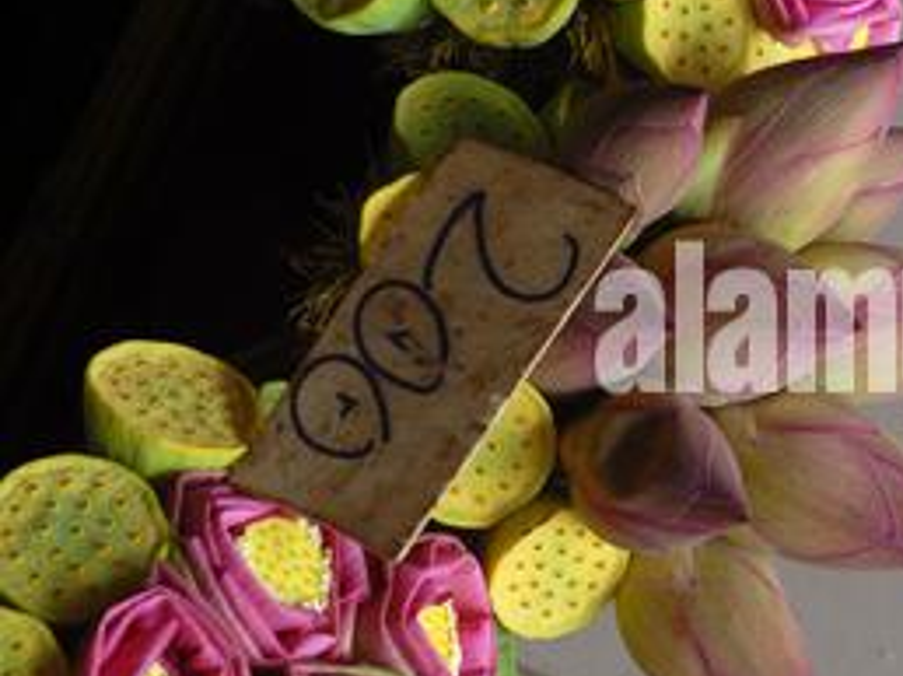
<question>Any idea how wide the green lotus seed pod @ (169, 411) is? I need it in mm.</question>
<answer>Around 58 mm across.</answer>
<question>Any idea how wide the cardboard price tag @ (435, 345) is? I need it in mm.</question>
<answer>Around 60 mm across.</answer>
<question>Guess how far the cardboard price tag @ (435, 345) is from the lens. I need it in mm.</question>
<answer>About 915 mm from the camera.</answer>
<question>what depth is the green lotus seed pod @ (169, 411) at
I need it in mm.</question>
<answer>That's 952 mm.</answer>
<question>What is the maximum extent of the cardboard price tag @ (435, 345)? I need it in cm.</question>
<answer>13.5 cm.</answer>
